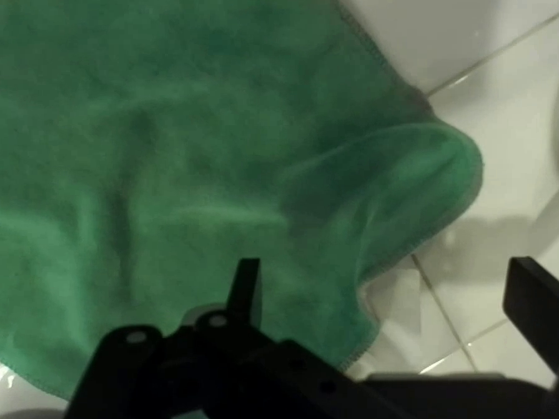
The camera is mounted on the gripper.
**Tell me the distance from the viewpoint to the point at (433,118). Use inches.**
It's about 7.2in away.

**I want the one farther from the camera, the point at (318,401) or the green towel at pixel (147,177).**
Probably the green towel at pixel (147,177).

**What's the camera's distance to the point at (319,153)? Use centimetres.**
It's about 18.0cm away.

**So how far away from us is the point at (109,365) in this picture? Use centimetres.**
I'd estimate 9.9cm.

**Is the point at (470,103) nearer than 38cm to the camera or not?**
Yes.

